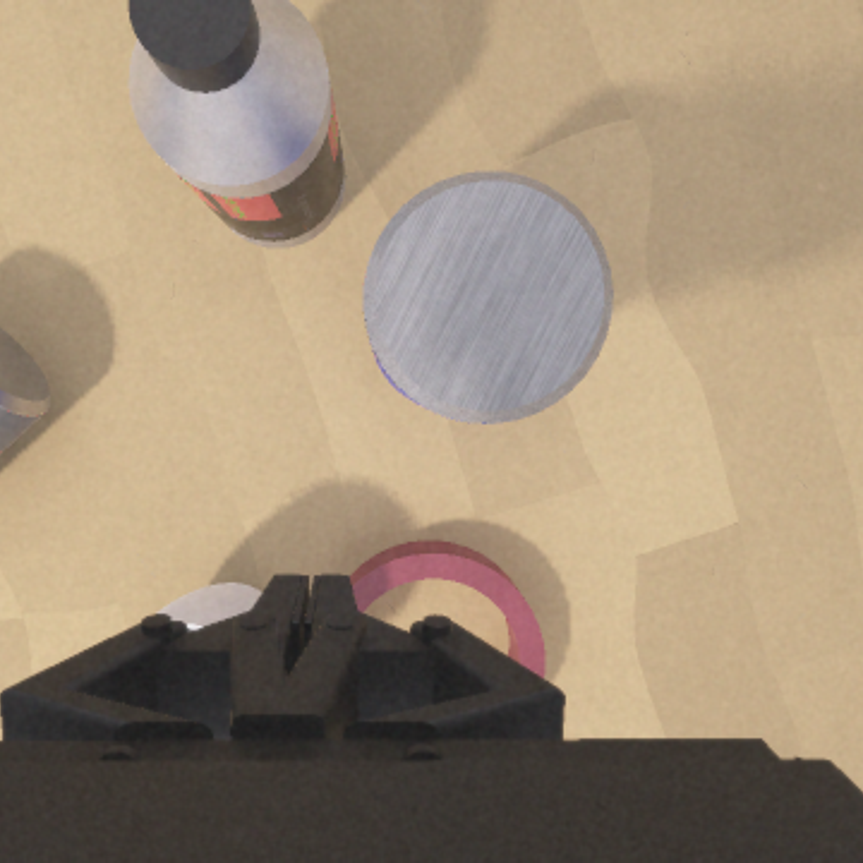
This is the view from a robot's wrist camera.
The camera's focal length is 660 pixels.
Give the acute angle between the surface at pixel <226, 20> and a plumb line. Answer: 90 deg
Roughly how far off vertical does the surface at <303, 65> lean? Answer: 34 deg
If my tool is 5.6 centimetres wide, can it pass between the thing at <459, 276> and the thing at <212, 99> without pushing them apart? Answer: no
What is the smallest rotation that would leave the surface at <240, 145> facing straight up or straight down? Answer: 56 deg
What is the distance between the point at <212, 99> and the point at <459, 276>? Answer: 8.3 centimetres
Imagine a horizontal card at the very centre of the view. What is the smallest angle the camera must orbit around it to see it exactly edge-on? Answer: 84 deg
